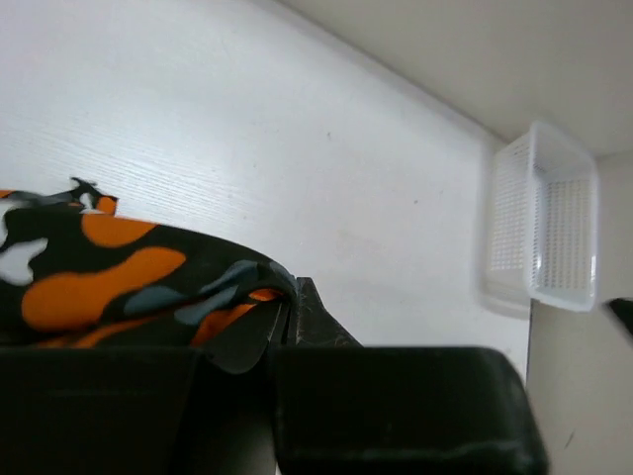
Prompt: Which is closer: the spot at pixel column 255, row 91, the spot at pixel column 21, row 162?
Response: The spot at pixel column 21, row 162

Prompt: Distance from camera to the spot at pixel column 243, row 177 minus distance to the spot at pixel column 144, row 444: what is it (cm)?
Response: ~50 cm

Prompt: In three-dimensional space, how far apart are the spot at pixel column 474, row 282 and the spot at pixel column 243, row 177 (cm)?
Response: ~52 cm

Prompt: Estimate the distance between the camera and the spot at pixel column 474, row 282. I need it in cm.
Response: ~78 cm

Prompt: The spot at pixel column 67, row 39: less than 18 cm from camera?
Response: No

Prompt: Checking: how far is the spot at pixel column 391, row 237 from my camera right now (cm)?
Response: ~67 cm

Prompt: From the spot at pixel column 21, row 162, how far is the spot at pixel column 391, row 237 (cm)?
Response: ~52 cm

